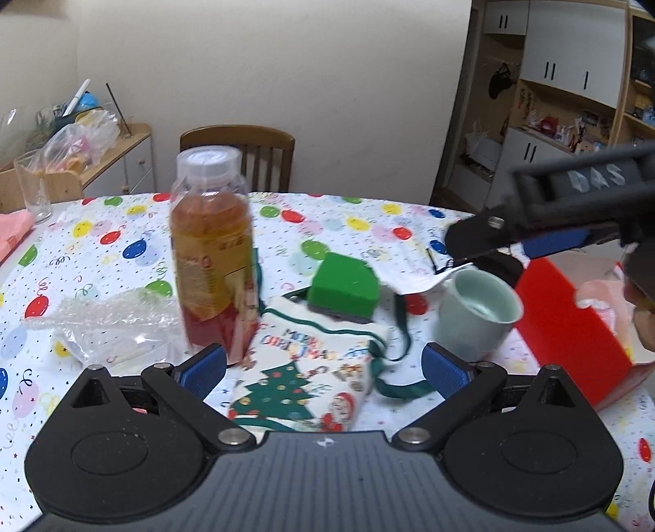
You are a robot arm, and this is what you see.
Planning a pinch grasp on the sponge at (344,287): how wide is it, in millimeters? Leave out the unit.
66

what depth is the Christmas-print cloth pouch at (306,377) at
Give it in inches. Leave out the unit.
9.1

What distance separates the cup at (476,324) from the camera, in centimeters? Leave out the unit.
25.6

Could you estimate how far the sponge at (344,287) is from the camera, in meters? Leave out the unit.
0.296

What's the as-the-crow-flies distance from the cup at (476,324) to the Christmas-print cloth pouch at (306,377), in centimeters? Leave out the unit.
16.1

